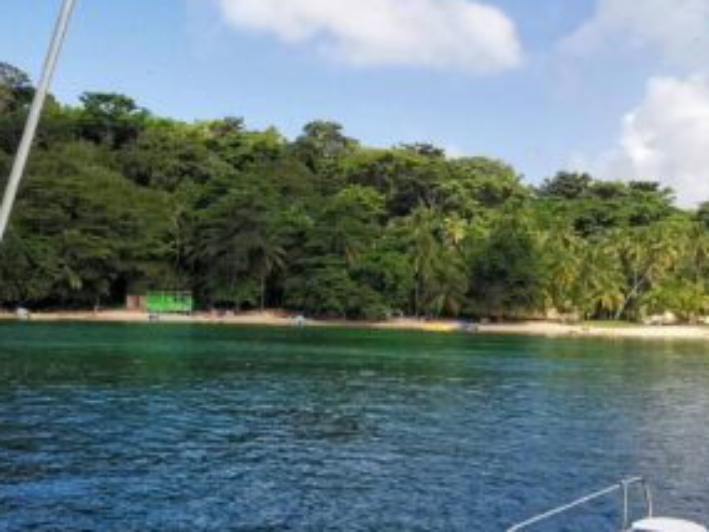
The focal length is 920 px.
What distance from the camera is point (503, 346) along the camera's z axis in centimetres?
8038

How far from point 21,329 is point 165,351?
23016 mm

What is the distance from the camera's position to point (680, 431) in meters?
34.2

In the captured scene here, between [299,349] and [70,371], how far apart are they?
2463 centimetres

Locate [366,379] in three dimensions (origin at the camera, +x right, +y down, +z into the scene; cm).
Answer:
(56, 610, 4926)

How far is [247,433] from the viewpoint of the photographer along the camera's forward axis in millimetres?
29888

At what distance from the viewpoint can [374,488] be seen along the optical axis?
887 inches

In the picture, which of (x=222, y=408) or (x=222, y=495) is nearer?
(x=222, y=495)

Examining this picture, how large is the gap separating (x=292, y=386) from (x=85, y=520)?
1028 inches

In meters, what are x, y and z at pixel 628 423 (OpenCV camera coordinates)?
(10.36, 6.06, 35.63)

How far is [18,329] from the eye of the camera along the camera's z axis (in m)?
76.6

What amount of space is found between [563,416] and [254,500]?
1951cm

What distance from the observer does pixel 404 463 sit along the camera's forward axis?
85.4ft

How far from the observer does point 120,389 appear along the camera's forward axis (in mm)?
39921

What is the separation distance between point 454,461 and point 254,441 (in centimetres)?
622

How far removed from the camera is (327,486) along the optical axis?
22464 mm

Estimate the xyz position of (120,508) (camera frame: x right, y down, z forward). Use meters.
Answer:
(-5.00, 5.17, 19.26)

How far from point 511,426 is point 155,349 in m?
34.1

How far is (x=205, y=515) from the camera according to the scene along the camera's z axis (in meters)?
19.0
